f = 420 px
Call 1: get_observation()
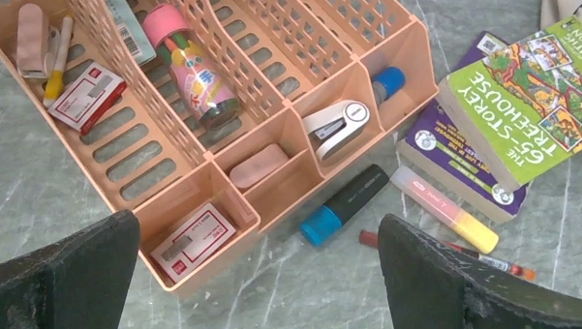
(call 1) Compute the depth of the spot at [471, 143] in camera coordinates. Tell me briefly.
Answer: It's roughly 432 millimetres from the lens.
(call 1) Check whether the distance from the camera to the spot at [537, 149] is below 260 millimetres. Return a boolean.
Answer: false
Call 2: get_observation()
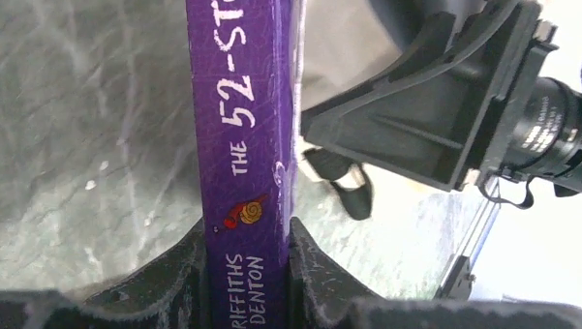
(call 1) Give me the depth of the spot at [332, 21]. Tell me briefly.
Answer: Looks like 496 millimetres.
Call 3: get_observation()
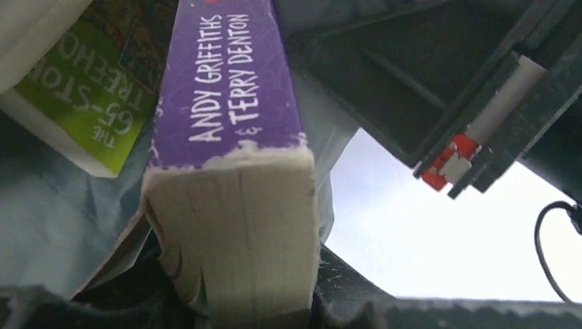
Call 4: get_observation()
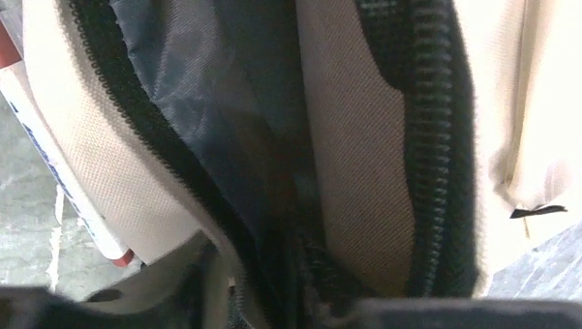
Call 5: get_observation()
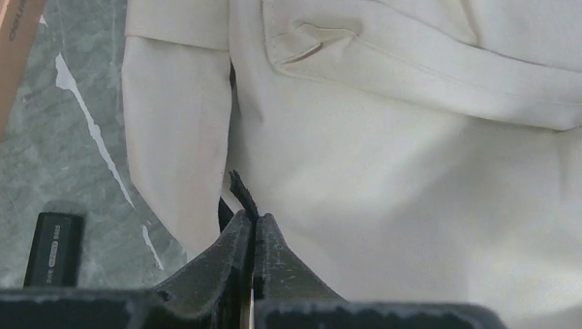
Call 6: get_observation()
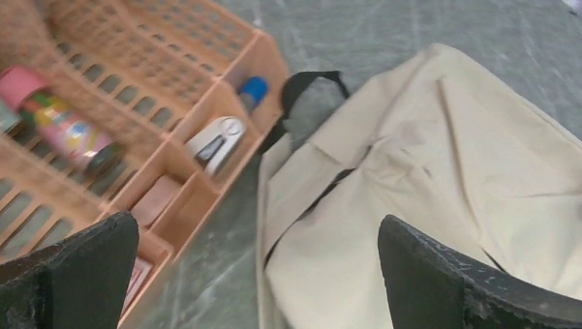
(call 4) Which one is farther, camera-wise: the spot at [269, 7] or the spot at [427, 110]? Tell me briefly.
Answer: That's the spot at [269, 7].
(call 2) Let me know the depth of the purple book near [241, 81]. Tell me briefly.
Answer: Estimated at 89 millimetres.
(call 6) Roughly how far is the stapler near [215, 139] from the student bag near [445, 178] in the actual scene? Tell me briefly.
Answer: The distance is about 226 millimetres.
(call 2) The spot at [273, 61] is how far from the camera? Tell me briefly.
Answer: Around 89 millimetres.
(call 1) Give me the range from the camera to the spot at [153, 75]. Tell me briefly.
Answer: Estimated at 436 millimetres.
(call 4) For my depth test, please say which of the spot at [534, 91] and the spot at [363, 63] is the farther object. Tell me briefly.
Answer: I'd go with the spot at [534, 91].
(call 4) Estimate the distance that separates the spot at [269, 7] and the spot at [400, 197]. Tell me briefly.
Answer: Looks like 75 millimetres.
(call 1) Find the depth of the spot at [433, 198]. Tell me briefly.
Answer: Somewhere near 418 millimetres.
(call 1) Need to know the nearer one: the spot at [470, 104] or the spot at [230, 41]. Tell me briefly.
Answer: The spot at [230, 41] is the nearer one.
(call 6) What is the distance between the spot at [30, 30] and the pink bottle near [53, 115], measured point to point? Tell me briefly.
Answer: Approximately 79 millimetres.
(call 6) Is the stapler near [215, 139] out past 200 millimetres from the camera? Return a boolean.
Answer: true
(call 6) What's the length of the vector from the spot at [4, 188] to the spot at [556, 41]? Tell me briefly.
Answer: Approximately 840 millimetres.
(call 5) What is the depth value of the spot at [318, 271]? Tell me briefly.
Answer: About 236 millimetres from the camera.
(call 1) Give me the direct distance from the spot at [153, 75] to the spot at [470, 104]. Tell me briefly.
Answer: About 326 millimetres, straight-line.
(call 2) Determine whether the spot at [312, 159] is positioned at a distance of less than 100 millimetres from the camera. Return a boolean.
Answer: false
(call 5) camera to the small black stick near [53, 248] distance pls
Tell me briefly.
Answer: I'd say 229 millimetres.
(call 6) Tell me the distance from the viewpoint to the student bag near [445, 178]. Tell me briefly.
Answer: Estimated at 403 millimetres.
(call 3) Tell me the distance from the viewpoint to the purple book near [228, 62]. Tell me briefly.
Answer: I'd say 82 millimetres.
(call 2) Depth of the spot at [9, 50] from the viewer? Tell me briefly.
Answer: Roughly 153 millimetres.
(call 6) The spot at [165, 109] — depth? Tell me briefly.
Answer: Somewhere near 466 millimetres.
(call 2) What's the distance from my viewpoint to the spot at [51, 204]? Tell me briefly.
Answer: The camera is 169 millimetres from the spot at [51, 204].
